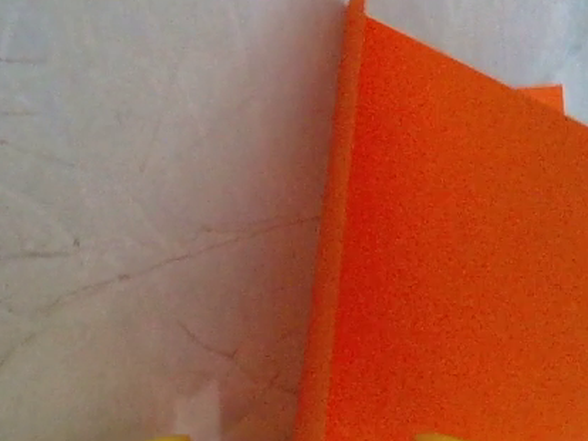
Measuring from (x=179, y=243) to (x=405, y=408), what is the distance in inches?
2.48

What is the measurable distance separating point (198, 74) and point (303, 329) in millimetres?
60

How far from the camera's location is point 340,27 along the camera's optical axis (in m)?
0.12

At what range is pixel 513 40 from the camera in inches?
7.05

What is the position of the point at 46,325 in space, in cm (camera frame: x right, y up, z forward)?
(-3.6, -1.5, 8.1)

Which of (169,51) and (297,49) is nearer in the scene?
(169,51)

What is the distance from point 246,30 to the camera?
0.10m

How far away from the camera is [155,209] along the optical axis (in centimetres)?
9.2

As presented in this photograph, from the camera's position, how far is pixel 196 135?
3.76 inches

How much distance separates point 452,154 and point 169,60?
0.06 m

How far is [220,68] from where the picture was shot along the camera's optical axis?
97 millimetres

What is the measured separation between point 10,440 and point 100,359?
0.02m

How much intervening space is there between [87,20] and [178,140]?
0.073 ft

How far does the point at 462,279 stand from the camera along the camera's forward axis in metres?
0.12

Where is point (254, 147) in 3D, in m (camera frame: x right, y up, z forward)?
(-0.007, 0.014, 0.106)

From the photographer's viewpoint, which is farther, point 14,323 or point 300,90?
point 300,90

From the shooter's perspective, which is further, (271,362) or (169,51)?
(271,362)

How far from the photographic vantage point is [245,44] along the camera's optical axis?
0.10m

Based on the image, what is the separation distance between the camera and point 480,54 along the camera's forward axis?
0.17 meters

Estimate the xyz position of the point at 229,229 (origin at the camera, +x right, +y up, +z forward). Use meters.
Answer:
(-0.012, -0.002, 0.104)

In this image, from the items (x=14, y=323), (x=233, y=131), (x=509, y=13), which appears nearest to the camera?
(x=14, y=323)

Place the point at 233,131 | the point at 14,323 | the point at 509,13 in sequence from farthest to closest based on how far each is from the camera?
the point at 509,13, the point at 233,131, the point at 14,323
